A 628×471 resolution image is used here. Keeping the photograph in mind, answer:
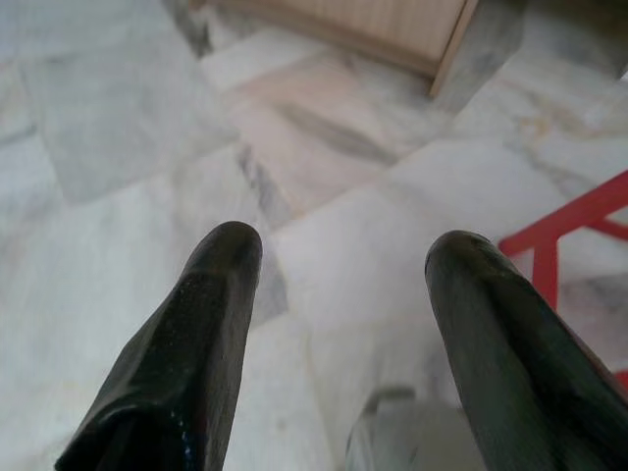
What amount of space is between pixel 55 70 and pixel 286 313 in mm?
692

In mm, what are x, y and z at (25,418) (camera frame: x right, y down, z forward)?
(-378, 240, 519)

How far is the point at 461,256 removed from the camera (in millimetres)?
89

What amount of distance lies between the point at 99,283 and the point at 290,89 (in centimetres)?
50.3

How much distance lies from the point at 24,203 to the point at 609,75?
3.912ft

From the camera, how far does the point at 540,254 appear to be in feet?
1.801

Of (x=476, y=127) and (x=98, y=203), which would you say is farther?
(x=476, y=127)

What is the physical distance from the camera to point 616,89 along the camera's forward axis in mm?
855

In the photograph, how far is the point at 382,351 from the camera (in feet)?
1.897

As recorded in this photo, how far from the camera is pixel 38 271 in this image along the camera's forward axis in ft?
1.987

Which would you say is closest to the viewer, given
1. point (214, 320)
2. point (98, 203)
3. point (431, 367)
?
point (214, 320)

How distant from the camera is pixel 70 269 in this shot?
2.000 feet

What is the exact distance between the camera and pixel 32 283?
0.598 m

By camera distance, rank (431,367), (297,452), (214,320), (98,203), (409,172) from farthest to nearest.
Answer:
(409,172) > (98,203) > (431,367) > (297,452) > (214,320)

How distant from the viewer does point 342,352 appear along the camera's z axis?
0.575 meters

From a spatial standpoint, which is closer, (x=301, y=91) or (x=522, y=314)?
(x=522, y=314)

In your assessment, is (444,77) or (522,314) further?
(444,77)

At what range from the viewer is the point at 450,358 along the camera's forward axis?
94 millimetres

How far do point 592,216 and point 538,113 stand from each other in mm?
437

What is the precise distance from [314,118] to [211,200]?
0.264 meters

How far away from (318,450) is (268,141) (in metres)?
0.519

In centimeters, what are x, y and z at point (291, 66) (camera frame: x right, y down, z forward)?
(-4.8, -35.3, 83.0)

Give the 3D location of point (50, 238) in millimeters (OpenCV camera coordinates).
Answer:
(-420, 6, 630)
